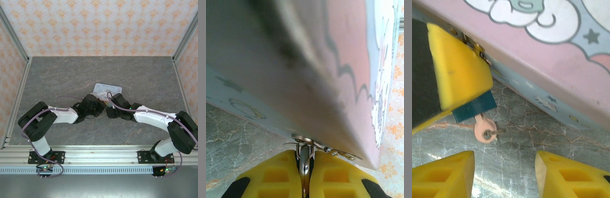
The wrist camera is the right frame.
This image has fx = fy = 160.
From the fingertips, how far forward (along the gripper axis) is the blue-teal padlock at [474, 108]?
Close to 7mm.
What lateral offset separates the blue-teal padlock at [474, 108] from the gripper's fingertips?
Just about 17mm to the left.
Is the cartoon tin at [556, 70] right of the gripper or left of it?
right
